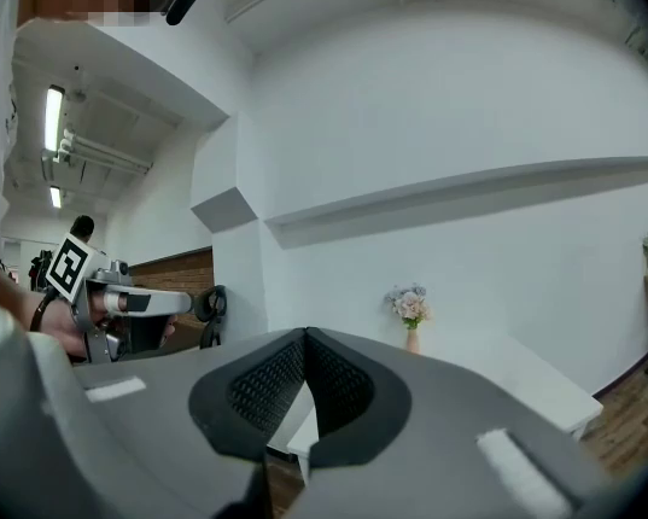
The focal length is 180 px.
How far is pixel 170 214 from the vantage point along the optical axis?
1389 millimetres

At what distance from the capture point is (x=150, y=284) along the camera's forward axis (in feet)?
5.881

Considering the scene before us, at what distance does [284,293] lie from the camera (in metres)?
1.019

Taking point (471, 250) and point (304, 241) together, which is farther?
point (304, 241)

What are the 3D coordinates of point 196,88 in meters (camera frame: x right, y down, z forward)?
(-0.687, -0.920, 0.598)

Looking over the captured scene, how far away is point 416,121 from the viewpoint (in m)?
0.653

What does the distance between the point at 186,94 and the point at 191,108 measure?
3.84 inches

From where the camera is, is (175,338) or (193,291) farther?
(193,291)

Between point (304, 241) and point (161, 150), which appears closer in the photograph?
point (304, 241)

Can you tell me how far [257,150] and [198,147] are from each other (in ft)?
1.495

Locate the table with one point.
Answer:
(527, 375)

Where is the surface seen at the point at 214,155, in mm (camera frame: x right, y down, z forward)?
(-638, -603, 849)

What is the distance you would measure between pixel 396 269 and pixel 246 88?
1.651 metres

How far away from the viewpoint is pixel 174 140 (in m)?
1.531

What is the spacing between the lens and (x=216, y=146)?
84.9cm

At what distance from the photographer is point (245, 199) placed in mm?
819

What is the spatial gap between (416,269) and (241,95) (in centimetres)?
159.0

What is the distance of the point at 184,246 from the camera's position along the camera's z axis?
49.95 inches
